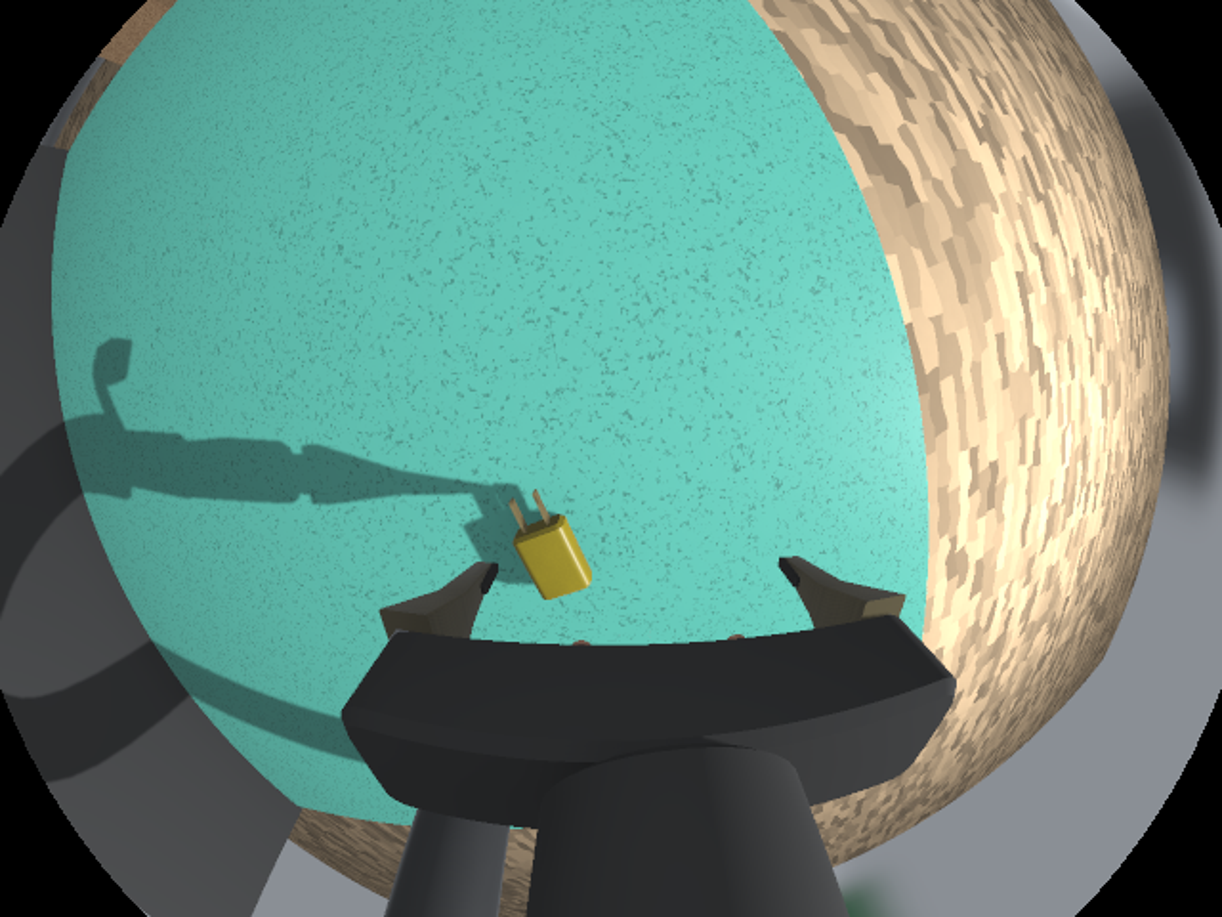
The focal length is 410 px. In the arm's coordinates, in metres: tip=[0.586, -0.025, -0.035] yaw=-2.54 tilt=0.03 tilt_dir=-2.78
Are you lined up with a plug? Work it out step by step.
Plug: pixel (550, 553)
Spot straight below the gripper: (629, 504)
Offset right in the picture ≈ -0.039 m
Offset up in the picture ≈ -0.018 m
Picture right, in the arm's axes = (cos(yaw), sin(yaw)) = (cos(-2.54), sin(-2.54)) = (-0.824, -0.566)
Picture up, in the arm's axes = (-sin(yaw), cos(yaw)) = (0.566, -0.824)
Move = offset right × picture right + offset up × picture up = -0.039 × (-0.824, -0.566) + (-0.018) × (0.566, -0.824) = (0.022, 0.037) m
New position = tip + move = (0.586, -0.025) + (0.022, 0.037) = (0.608, 0.012) m
Distance to move = √(0.022² + 0.037²) = 0.043 m
Lined up (within 0.02 m)? 0.043 ≥ 0.02, so no
